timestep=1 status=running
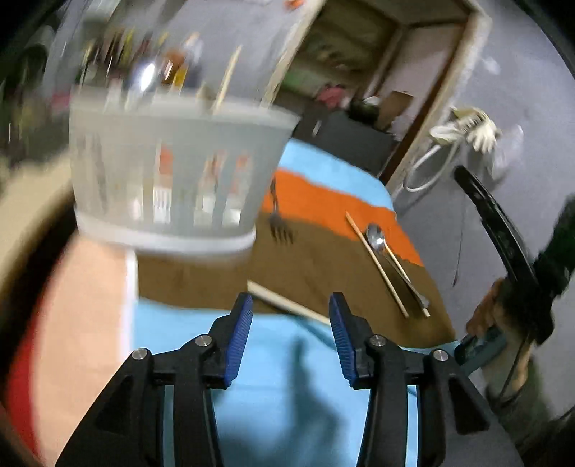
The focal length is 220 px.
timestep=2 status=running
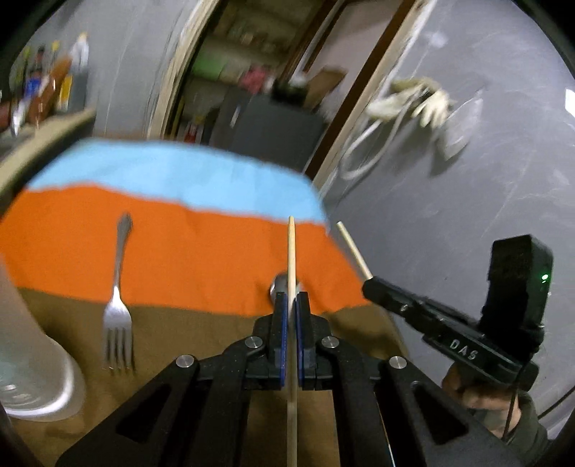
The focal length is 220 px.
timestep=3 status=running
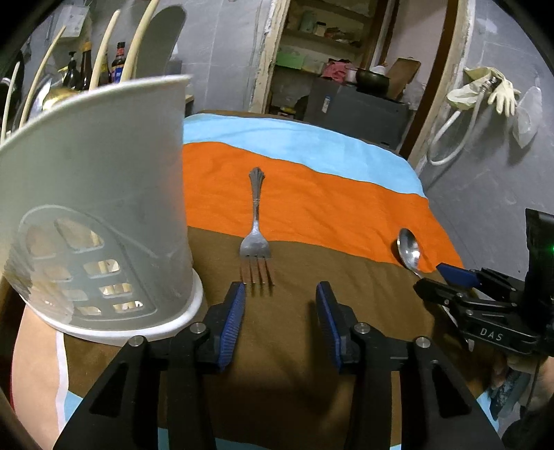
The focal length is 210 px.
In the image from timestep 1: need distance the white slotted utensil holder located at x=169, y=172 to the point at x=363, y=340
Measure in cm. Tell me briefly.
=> Best guess: 14.8 cm.
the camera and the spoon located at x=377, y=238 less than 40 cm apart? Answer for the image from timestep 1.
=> yes
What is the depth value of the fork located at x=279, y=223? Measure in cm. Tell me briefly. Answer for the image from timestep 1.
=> 27.4 cm.
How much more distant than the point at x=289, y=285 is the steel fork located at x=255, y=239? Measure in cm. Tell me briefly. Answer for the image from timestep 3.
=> Roughly 2.5 cm farther from the camera.
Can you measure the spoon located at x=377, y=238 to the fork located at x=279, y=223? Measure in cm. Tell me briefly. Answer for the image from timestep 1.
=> I get 15.7 cm.
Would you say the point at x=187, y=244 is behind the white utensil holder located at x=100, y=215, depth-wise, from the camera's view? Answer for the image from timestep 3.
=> yes
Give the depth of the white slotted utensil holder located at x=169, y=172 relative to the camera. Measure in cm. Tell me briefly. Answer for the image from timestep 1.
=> Approximately 12.8 cm.
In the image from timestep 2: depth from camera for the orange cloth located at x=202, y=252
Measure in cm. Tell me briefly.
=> Maybe 22.0 cm.
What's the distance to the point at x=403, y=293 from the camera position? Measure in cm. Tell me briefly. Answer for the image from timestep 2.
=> Roughly 15.8 cm.
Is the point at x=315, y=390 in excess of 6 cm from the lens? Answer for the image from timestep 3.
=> yes
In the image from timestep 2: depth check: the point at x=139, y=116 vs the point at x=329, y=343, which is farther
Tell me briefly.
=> Looks like the point at x=139, y=116.
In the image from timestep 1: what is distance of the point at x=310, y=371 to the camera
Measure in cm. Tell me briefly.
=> Depth: 14.4 cm.
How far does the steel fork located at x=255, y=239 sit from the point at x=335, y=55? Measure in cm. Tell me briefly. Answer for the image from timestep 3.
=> They're about 205.1 cm apart.
